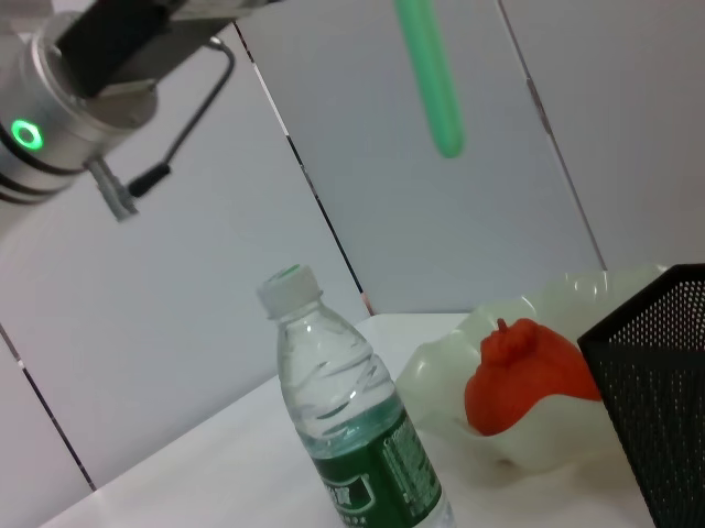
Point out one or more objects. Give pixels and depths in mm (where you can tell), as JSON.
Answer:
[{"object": "black mesh pen holder", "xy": [661, 385]}, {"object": "bottle", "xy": [353, 429], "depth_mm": 351}, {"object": "mint-green art knife", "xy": [430, 78]}, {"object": "orange", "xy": [518, 374], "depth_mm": 429}, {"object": "pale-green fruit plate", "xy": [441, 374], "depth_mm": 522}]

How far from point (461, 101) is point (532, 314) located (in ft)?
0.694

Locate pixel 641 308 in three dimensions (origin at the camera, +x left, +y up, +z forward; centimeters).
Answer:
(-12.9, -2.0, 30.7)

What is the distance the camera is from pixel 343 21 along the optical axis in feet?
2.276

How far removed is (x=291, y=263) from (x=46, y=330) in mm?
301

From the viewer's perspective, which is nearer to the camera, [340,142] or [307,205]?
[340,142]

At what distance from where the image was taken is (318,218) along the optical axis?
0.905m

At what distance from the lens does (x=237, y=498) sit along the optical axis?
0.564 metres

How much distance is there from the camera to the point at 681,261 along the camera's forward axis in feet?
1.711

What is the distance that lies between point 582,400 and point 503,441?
0.048m

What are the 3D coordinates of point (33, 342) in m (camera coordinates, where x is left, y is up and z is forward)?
(0.365, -0.086, 0.753)

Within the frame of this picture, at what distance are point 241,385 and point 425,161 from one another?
0.379 metres

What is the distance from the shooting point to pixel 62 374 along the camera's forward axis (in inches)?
30.15

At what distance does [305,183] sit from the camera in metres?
0.898

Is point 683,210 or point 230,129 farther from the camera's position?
point 230,129

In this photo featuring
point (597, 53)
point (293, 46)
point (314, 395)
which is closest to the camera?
point (314, 395)

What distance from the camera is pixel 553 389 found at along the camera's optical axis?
1.375 feet

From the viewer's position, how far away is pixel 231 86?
85.5 centimetres
